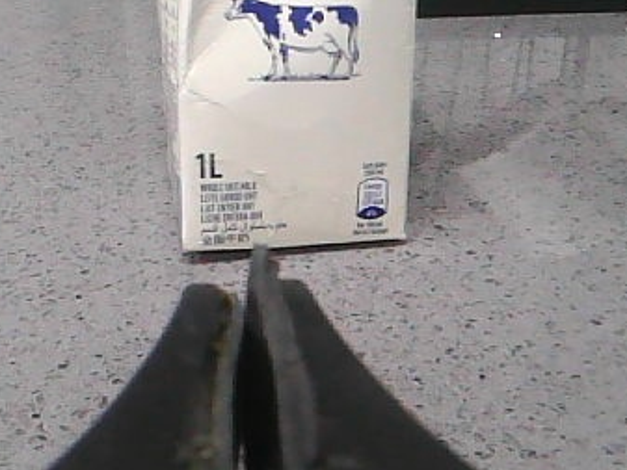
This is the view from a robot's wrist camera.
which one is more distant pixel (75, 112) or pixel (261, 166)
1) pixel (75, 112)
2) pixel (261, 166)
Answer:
1) pixel (75, 112)
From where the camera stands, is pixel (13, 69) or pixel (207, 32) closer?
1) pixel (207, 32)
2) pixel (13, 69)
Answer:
1) pixel (207, 32)
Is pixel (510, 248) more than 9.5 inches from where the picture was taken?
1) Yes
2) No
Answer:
1) Yes
